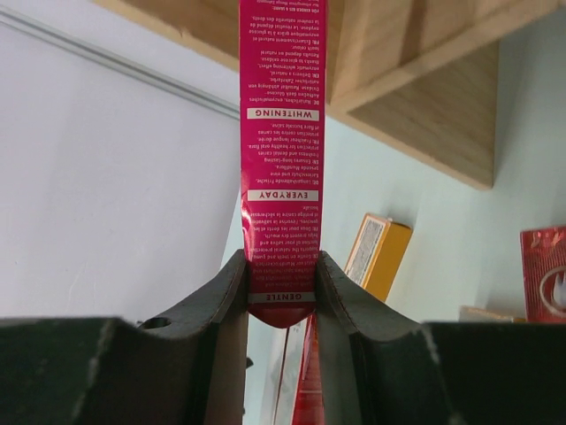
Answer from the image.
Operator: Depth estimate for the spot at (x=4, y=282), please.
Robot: Approx. 742mm
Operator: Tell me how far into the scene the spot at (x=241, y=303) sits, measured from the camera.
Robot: Approx. 92mm
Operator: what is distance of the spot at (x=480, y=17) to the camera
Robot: Approx. 155mm
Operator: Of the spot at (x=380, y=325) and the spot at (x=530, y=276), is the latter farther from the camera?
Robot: Yes
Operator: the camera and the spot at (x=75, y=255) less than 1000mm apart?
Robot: Yes
